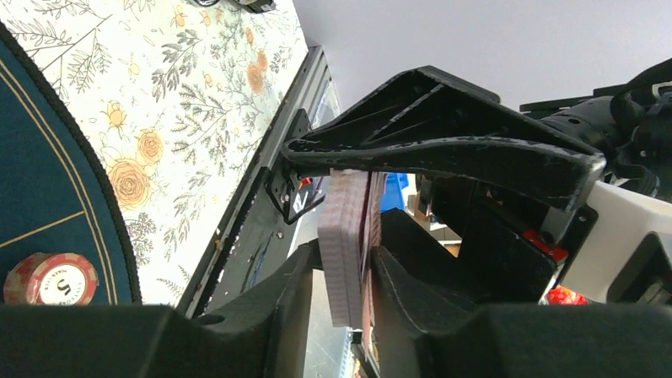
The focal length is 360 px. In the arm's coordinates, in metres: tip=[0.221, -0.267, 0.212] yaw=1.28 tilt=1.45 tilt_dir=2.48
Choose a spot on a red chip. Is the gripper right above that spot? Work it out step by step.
Red chip: at (51, 279)
Going straight down, the gripper lands at: (30, 265)
Error right in the image ≈ 0.009 m
Error up in the image ≈ -0.007 m
Image right, in the arm's axes = (cos(yaw), sin(yaw)) = (cos(1.28), sin(1.28)) = (0.287, 0.958)
Image up, in the arm's axes = (-sin(yaw), cos(yaw)) = (-0.958, 0.287)
Move = error right * image right + error up * image up = 0.009 * (0.287, 0.958) + (-0.007) * (-0.958, 0.287) = (0.009, 0.007) m
Goal = tip + move = (0.221, -0.267) + (0.009, 0.007) = (0.230, -0.260) m
Distance to move = sqrt(0.009^2 + 0.007^2) = 0.011 m
Lined up (within 0.02 m)? 0.011 < 0.02, so yes
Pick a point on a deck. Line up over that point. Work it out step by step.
Deck: at (347, 250)
Going straight down, the gripper lands at: (30, 265)
Error right in the image ≈ -0.018 m, ignoring height (the point only appears right of the landing spot because of the viewpoint)
Error up in the image ≈ -0.003 m
Image right, in the arm's axes = (cos(yaw), sin(yaw)) = (cos(1.28), sin(1.28)) = (0.287, 0.958)
Image up, in the arm's axes = (-sin(yaw), cos(yaw)) = (-0.958, 0.287)
Move = error right * image right + error up * image up = -0.018 * (0.287, 0.958) + (-0.003) * (-0.958, 0.287) = (-0.002, -0.018) m
Goal = tip + move = (0.221, -0.267) + (-0.002, -0.018) = (0.219, -0.285) m
Distance to move = sqrt((-0.002)^2 + (-0.018)^2) = 0.018 m
Lined up to begin with (within 0.02 m)? 0.018 < 0.02, so yes
